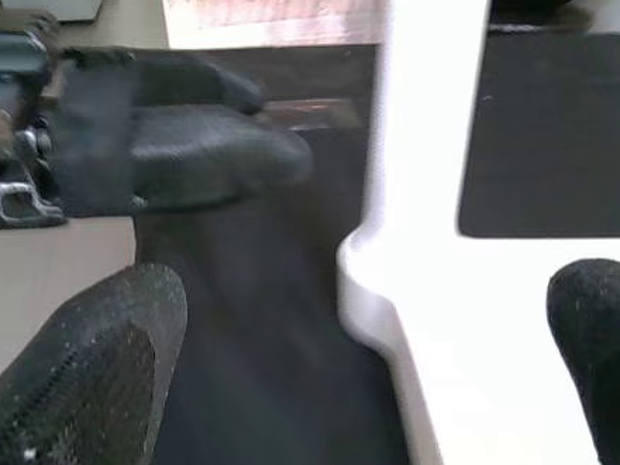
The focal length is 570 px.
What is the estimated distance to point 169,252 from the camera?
301 mm

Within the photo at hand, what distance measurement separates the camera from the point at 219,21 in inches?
27.65

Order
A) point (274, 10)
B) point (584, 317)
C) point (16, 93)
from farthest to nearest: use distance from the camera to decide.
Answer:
1. point (274, 10)
2. point (16, 93)
3. point (584, 317)

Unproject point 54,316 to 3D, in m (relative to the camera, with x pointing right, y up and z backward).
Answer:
(-0.035, -0.011, -0.078)

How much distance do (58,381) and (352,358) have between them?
186 mm

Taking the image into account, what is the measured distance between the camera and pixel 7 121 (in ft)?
0.495

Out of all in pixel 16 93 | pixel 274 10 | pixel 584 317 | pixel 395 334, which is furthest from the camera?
pixel 274 10

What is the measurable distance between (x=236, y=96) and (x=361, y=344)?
0.395 feet

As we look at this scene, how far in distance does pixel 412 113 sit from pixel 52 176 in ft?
0.373

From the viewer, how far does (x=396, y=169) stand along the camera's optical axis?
0.663 ft

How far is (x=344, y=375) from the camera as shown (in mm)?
232

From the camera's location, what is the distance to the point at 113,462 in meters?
0.070

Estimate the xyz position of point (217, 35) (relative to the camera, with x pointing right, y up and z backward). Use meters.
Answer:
(-0.114, 0.242, -0.710)

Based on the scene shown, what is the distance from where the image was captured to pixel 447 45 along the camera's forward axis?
0.187 metres

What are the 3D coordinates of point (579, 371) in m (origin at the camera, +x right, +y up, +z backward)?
(0.042, -0.022, -0.089)

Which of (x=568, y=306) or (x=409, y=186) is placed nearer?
(x=568, y=306)

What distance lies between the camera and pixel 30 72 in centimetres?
16.3

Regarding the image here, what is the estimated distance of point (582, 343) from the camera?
8.7cm

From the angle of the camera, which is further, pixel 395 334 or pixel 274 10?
pixel 274 10

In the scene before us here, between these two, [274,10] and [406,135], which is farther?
[274,10]

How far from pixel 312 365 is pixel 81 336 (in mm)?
173
